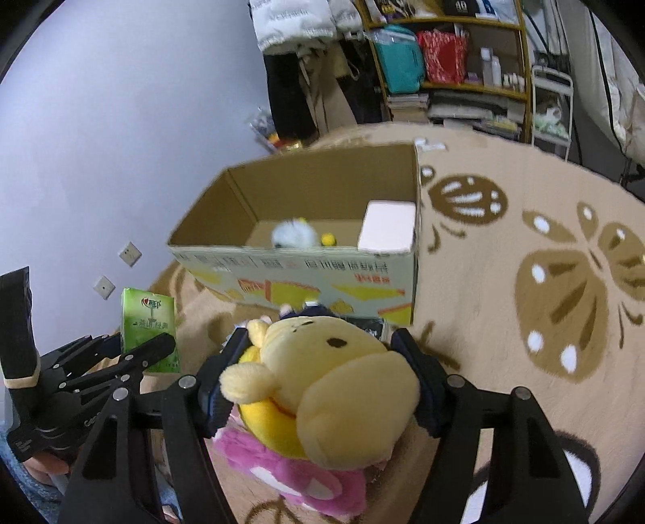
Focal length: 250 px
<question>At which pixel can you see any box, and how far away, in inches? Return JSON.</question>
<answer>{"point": [306, 278], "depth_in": 8}</answer>
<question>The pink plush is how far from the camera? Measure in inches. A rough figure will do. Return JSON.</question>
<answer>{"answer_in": 5}</answer>
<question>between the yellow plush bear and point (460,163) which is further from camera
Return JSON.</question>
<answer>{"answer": "point (460,163)"}</answer>
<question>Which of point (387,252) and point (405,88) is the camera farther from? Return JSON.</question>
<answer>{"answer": "point (405,88)"}</answer>
